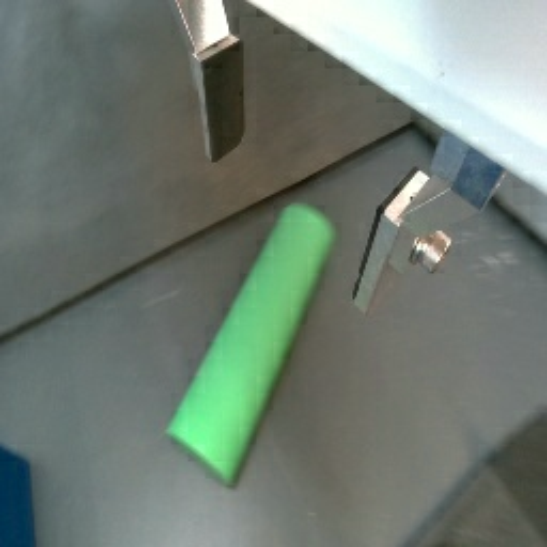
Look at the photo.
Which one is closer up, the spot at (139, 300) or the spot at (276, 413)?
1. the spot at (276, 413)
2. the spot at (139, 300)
1. the spot at (276, 413)

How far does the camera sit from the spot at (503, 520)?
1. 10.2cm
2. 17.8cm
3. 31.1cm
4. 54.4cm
2. 17.8cm

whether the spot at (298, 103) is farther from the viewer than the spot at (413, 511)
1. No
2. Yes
2. Yes

